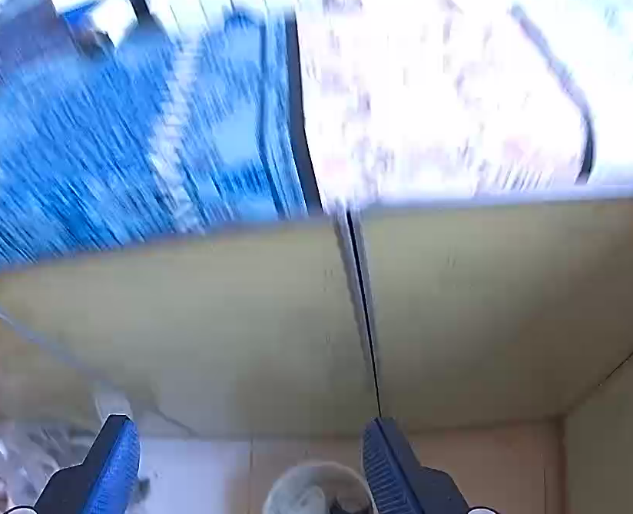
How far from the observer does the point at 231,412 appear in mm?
702

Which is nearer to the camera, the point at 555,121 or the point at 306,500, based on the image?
the point at 555,121

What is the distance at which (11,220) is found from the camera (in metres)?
0.23

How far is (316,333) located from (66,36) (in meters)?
0.35

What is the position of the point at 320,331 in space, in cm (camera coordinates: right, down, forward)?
(0.4, 6.6, 41.6)

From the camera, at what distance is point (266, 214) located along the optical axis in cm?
22.4

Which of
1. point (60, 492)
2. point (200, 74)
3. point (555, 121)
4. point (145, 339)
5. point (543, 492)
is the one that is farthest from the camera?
point (543, 492)

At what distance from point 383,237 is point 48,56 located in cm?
31.0

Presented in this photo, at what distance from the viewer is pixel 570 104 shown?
7.50 inches

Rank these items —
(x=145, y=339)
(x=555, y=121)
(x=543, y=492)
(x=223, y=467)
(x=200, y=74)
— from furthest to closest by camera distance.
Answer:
(x=223, y=467)
(x=543, y=492)
(x=145, y=339)
(x=200, y=74)
(x=555, y=121)

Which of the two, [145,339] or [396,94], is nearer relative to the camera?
[396,94]

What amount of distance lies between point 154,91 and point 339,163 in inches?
4.93

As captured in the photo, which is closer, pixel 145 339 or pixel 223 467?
pixel 145 339

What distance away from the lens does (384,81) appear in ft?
0.71

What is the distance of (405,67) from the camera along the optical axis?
219 mm

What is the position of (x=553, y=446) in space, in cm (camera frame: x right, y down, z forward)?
(44.9, 32.9, 74.4)

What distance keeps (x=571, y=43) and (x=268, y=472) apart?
33.98 inches

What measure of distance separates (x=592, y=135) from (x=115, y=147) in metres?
0.24

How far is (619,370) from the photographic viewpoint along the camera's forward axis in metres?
0.51

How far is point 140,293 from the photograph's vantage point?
0.35 metres

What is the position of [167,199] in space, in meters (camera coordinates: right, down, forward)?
(-0.070, -0.029, 0.218)

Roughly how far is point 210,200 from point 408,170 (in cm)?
9.2

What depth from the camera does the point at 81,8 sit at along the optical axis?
0.34 metres
